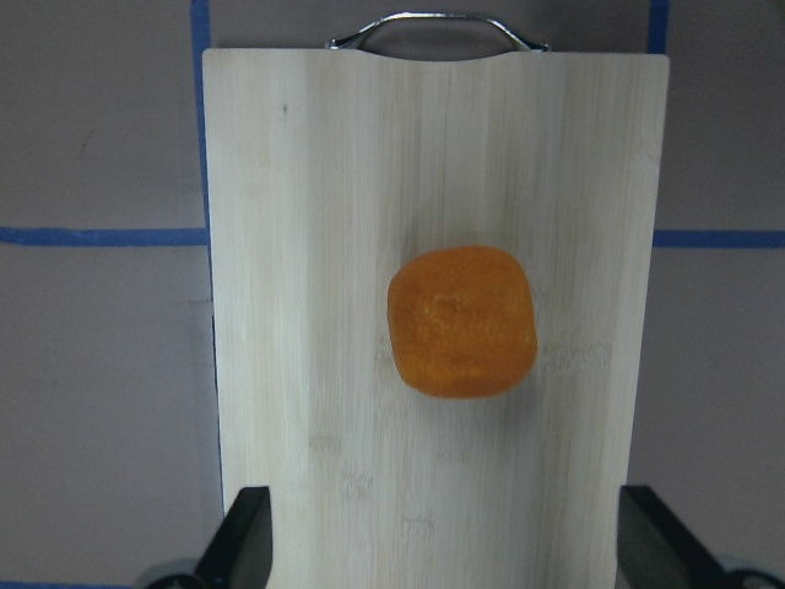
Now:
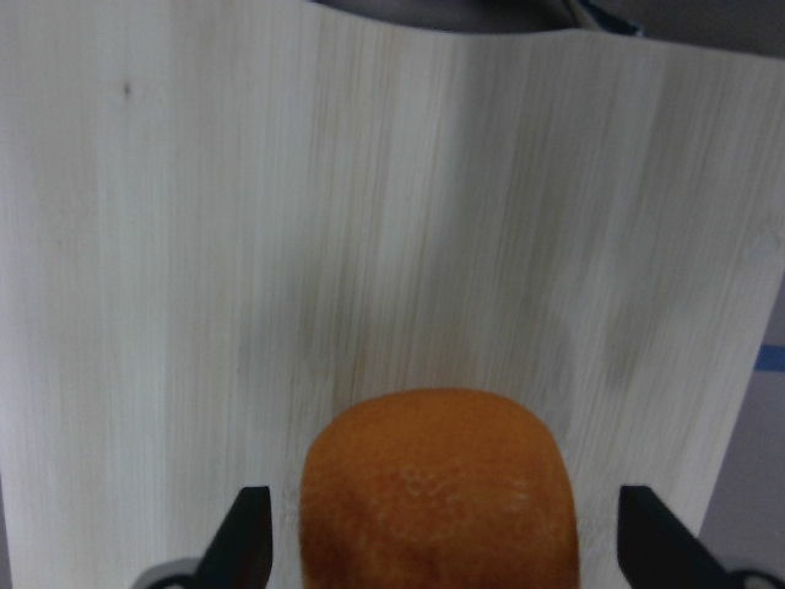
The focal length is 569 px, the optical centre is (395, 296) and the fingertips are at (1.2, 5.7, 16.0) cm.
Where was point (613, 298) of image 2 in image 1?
[557, 200]
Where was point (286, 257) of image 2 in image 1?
[369, 190]
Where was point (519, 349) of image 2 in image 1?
[505, 234]
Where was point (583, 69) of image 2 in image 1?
[519, 72]
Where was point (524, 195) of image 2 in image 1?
[496, 144]
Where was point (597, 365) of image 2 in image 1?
[554, 242]
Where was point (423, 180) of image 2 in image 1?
[440, 142]
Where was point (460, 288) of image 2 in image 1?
[467, 200]
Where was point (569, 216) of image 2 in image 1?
[524, 154]
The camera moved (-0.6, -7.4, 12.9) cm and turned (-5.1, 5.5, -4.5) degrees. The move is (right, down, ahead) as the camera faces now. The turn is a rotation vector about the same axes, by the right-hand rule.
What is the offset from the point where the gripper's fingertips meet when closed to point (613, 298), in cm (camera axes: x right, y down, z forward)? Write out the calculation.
Same point in image 1: (557, 200)
Lens distortion: small
Corrected for the turn = (557, 200) rotated by (5.1, -5.5, 4.5) degrees = (511, 161)
Disparity in y = 161 - 298 = -137 px
Pixels from centre = 161 - 296 = -135 px
Depth = (focal length * move down - pixels from centre * move ahead) / disparity = (569 * (-7.4) - (-135) * 12.9) / (-137) = (-4210.6 - (-1741.5)) / (-137) = -2469.1 / (-137) = 18.0 cm
Right of the camera = (x - centre x) * depth / focal length = (613 - 395) * 18.0 / 569 = 6.9 cm
Down from the camera = (y - centre y) * depth / focal length = (298 - 296) * 18.0 / 569 = 0.1 cm
From the fingertips = (right, down, depth) - fingertips = (6.9, 0.1, 18.0) - (1.2, 5.7, 16.0) = (5.7, -5.6, 2.0) cm
Between the fingers? no
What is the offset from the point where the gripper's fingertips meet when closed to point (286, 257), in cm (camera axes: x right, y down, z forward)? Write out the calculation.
Same point in image 1: (369, 190)
Lens distortion: small
Corrected for the turn = (369, 190) rotated by (5.1, -5.5, 4.5) degrees = (323, 131)
Disparity in y = 131 - 257 = -126 px
Pixels from centre = 131 - 296 = -165 px
Depth = (focal length * move down - pixels from centre * move ahead) / disparity = (569 * (-7.4) - (-165) * 12.9) / (-126) = (-4210.6 - (-2128.5)) / (-126) = -2082.1 / (-126) = 16.5 cm
Right of the camera = (x - centre x) * depth / focal length = (286 - 395) * 16.5 / 569 = -3.2 cm
Down from the camera = (y - centre y) * depth / focal length = (257 - 296) * 16.5 / 569 = -1.1 cm
From the fingertips = (right, down, depth) - fingertips = (-3.2, -1.1, 16.5) - (1.2, 5.7, 16.0) = (-4.4, -6.8, 0.5) cm
Between the fingers? no
